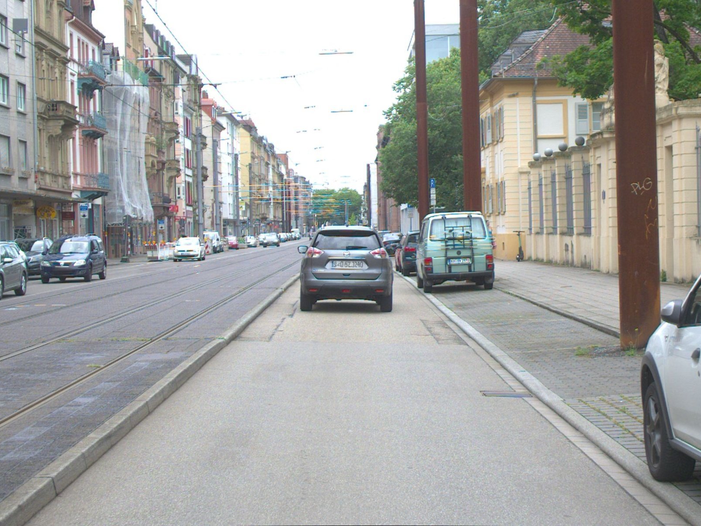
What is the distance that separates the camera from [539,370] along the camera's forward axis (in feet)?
56.2

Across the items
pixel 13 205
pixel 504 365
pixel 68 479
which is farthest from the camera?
pixel 13 205

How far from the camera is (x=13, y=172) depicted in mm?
71306

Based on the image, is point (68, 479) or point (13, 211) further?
point (13, 211)

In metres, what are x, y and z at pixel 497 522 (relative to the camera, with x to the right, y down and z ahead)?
(0.80, 1.39, 8.11)

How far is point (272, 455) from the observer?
10524mm

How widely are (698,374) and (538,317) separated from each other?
58.7ft

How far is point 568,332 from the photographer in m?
22.4

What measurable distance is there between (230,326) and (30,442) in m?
12.4

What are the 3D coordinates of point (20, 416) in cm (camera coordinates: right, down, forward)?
(-260, 120, 1186)

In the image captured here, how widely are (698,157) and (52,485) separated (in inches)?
1034

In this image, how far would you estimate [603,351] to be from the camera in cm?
1875

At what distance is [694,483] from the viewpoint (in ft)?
30.0

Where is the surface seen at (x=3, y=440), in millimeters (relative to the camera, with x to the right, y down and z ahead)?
(-2427, 1232, 10518)

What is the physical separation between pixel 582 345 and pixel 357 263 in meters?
9.07

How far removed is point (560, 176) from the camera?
5581 cm

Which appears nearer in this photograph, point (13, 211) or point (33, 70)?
point (13, 211)

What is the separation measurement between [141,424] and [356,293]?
1701cm

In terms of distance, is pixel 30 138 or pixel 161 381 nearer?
pixel 161 381

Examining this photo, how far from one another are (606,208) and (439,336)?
74.4 feet

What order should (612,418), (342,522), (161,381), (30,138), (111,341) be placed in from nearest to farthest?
(342,522), (612,418), (161,381), (111,341), (30,138)

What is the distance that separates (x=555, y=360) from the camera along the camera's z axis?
1813cm

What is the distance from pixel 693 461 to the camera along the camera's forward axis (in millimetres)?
9036
